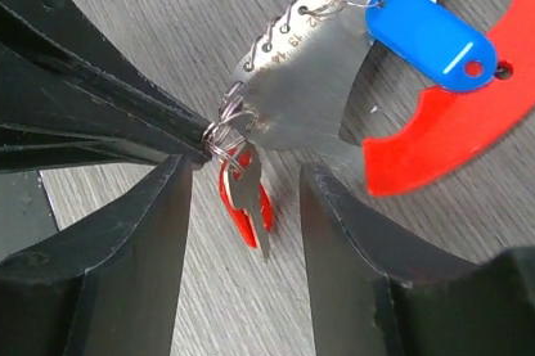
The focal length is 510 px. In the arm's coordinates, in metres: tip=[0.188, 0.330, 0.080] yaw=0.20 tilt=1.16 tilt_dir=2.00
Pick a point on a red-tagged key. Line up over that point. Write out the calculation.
Red-tagged key: at (242, 219)
Going straight down, the gripper lands at: (316, 189)
Error right in the picture ≈ -0.021 m
Error up in the picture ≈ -0.012 m
Picture right, in the arm's axes = (cos(yaw), sin(yaw)) = (cos(0.20), sin(0.20)) = (0.980, 0.199)
Picture up, in the arm's axes = (-sin(yaw), cos(yaw)) = (-0.199, 0.980)
Move = error right × picture right + error up × picture up = -0.021 × (0.980, 0.199) + (-0.012) × (-0.199, 0.980) = (-0.018, -0.016) m
Goal = tip + move = (0.188, 0.330) + (-0.018, -0.016) = (0.170, 0.314) m
Length of the move = √((-0.018)² + (-0.016)²) = 0.024 m
Lined up to begin with (within 0.02 m)? 0.024 ≥ 0.02, so no
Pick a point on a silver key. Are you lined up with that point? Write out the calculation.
Silver key: at (242, 184)
Going straight down, the gripper lands at: (316, 189)
Error right in the picture ≈ -0.017 m
Error up in the picture ≈ 0.000 m
Picture right, in the arm's axes = (cos(yaw), sin(yaw)) = (cos(0.20), sin(0.20)) = (0.980, 0.199)
Picture up, in the arm's axes = (-sin(yaw), cos(yaw)) = (-0.199, 0.980)
Move = error right × picture right + error up × picture up = -0.017 × (0.980, 0.199) + 0.000 × (-0.199, 0.980) = (-0.017, -0.003) m
Goal = tip + move = (0.188, 0.330) + (-0.017, -0.003) = (0.171, 0.327) m
Length of the move = √((-0.017)² + (-0.003)²) = 0.017 m
Lined up (within 0.02 m)? 0.017 < 0.02, so yes
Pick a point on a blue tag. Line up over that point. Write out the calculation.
Blue tag: at (443, 45)
Going straight down, the gripper lands at: (316, 189)
Error right in the picture ≈ 0.054 m
Error up in the picture ≈ 0.046 m
Picture right, in the arm's axes = (cos(yaw), sin(yaw)) = (cos(0.20), sin(0.20)) = (0.980, 0.199)
Picture up, in the arm's axes = (-sin(yaw), cos(yaw)) = (-0.199, 0.980)
Move = error right × picture right + error up × picture up = 0.054 × (0.980, 0.199) + 0.046 × (-0.199, 0.980) = (0.044, 0.056) m
Goal = tip + move = (0.188, 0.330) + (0.044, 0.056) = (0.232, 0.386) m
Length of the move = √(0.044² + 0.056²) = 0.071 m
Lined up to begin with (within 0.02 m)? 0.071 ≥ 0.02, so no
